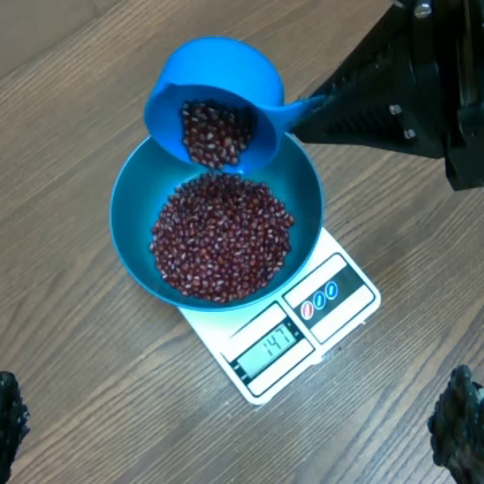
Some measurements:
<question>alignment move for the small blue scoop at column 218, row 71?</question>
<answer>10mm to the left; 51mm up</answer>
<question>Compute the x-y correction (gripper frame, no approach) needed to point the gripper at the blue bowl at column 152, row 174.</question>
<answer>74mm to the left; 41mm down</answer>
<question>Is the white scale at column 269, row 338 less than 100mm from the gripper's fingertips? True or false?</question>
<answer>false</answer>
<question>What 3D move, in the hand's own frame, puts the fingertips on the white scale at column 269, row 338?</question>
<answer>29mm to the right; 173mm down; 240mm forward</answer>
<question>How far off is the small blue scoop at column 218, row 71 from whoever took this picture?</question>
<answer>237mm</answer>
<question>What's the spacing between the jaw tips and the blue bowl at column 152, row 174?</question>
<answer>308mm</answer>
